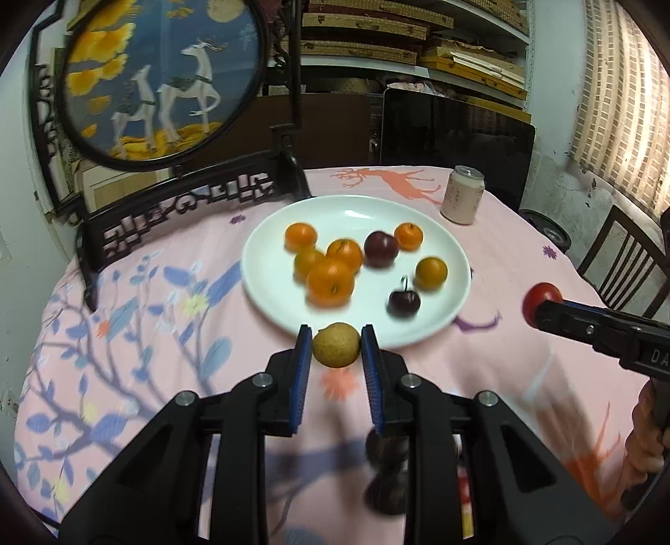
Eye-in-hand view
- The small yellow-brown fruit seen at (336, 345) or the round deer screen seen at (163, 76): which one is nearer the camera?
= small yellow-brown fruit
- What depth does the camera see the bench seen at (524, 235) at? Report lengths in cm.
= 39
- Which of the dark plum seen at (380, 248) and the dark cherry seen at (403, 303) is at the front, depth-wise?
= dark cherry
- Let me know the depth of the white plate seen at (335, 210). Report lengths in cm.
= 37
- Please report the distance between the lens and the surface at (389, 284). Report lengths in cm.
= 29
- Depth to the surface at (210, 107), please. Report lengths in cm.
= 28
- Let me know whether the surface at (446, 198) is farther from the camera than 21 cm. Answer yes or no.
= Yes.
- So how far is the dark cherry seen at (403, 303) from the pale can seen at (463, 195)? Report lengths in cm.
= 25
